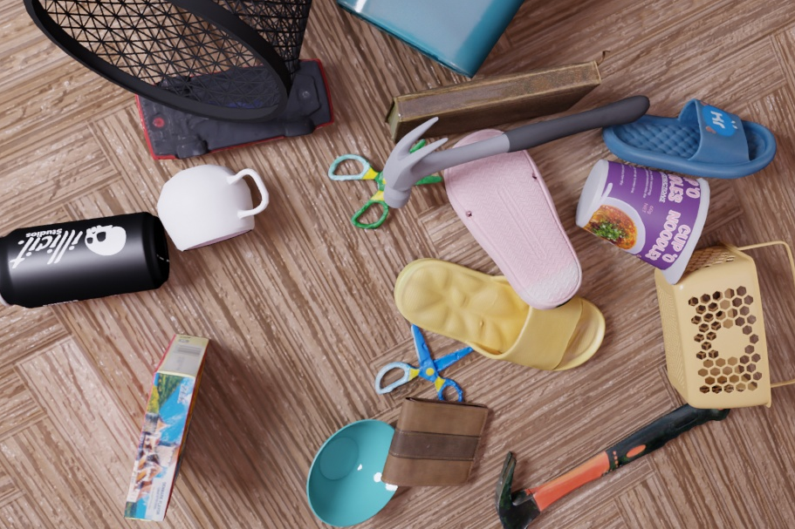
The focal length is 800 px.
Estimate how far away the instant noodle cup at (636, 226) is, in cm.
92.7
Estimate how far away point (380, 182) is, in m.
0.882
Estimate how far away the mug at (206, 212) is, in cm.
81.0
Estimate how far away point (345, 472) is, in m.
0.876
